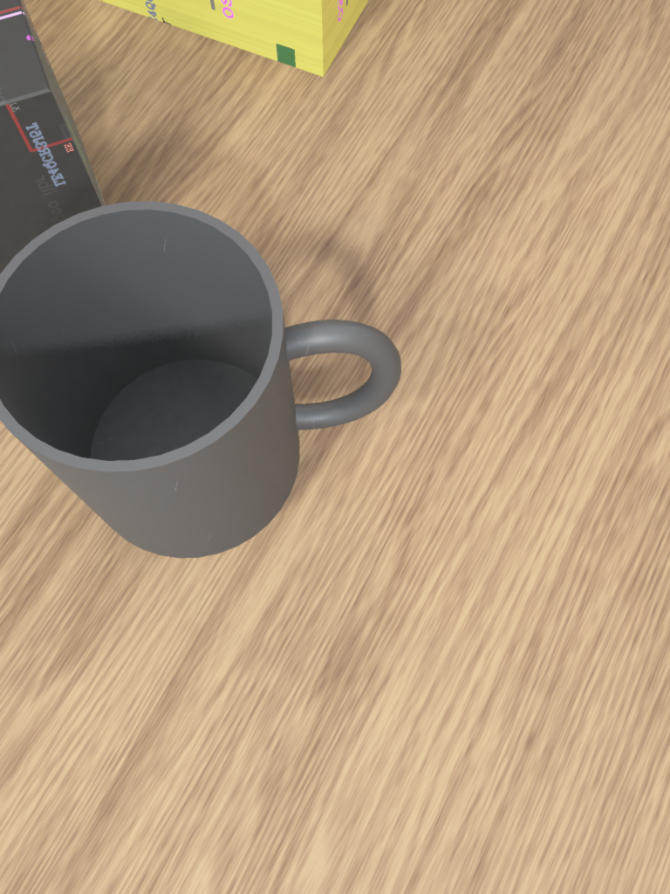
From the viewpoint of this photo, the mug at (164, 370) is 32cm away.
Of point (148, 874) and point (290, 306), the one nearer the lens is point (148, 874).
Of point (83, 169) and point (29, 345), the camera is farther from point (83, 169).
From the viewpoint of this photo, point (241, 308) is 26cm away.
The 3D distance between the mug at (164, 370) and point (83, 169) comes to 8cm.
